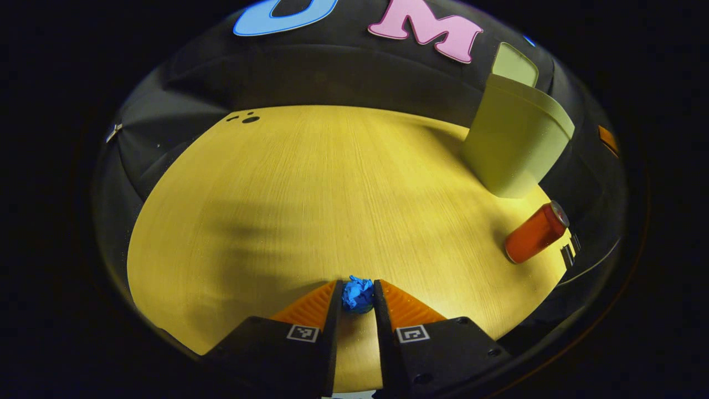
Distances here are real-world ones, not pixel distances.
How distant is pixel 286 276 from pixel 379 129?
0.394m

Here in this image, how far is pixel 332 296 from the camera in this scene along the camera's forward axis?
0.351 feet

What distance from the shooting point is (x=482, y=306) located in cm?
13.4

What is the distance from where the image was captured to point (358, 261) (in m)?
0.169

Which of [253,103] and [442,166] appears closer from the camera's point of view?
[442,166]

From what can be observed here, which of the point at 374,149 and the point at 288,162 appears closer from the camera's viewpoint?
the point at 288,162

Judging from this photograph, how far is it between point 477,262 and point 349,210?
0.608 ft

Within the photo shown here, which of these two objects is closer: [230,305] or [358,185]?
[230,305]

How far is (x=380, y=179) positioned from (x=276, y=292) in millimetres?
219

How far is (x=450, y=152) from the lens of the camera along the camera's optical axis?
0.378 meters

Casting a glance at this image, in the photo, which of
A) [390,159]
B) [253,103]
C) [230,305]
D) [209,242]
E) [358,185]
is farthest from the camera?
[253,103]

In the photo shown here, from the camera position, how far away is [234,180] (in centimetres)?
22.2

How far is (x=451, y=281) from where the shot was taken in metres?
0.160

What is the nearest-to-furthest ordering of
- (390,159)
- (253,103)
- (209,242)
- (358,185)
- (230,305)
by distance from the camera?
(230,305) < (209,242) < (358,185) < (390,159) < (253,103)

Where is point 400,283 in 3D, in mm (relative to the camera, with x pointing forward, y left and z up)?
(156, -45, -91)

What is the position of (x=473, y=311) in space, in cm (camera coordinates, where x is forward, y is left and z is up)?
(13.0, -13.4, -14.1)

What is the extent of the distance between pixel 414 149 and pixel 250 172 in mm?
321

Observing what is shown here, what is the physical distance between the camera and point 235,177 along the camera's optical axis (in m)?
0.226

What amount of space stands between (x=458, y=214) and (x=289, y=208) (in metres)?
0.237

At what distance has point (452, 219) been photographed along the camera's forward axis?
225 mm

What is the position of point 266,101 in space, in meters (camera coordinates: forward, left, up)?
(0.427, 0.283, 0.370)

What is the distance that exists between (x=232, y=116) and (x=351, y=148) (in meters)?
0.453

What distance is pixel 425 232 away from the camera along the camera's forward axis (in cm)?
20.4
